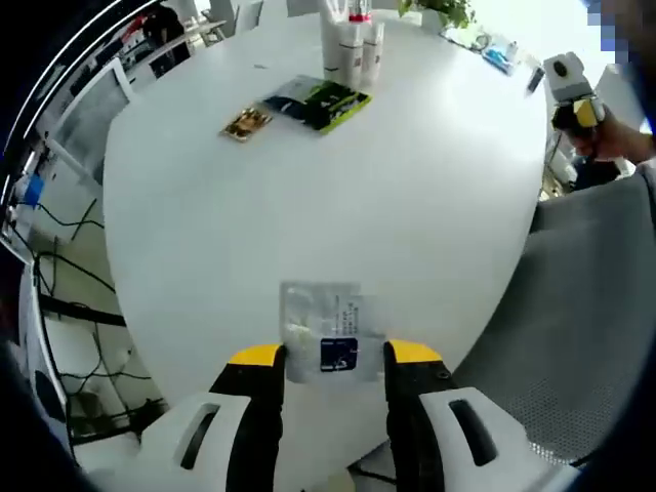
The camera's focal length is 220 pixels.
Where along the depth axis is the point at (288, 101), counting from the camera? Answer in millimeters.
Around 273 millimeters.
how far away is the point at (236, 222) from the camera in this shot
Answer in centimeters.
Around 21.2 centimeters.
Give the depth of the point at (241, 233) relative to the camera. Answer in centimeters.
Around 20.8 centimeters.
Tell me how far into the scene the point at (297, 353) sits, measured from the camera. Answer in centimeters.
Around 11.4 centimeters.
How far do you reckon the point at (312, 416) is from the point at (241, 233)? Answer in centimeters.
Around 19.1 centimeters.
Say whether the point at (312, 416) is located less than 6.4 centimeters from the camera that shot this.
No.
